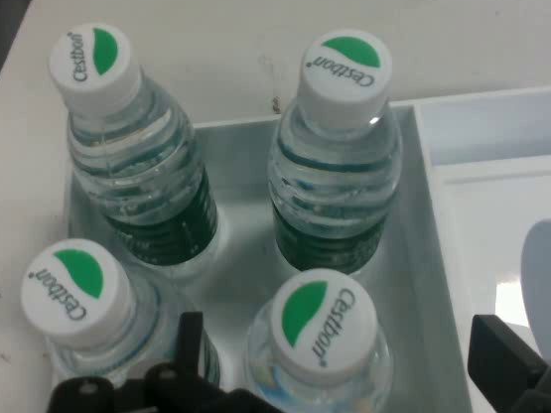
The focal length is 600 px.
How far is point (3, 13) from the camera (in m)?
0.594
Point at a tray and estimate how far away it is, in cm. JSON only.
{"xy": [404, 280], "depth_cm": 36.1}
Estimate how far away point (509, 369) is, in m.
0.148
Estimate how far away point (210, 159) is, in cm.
36.2
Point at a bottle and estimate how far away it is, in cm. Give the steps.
Position in the image: (336, 148)
Opposite edges: (270, 151), (400, 151)
Size in the image = 400 - 270 = 130 px
Actual size: about 5.4 cm
Distance = focal length * actual size / size in the image = 600 * 5.4 / 130 = 24.9 cm
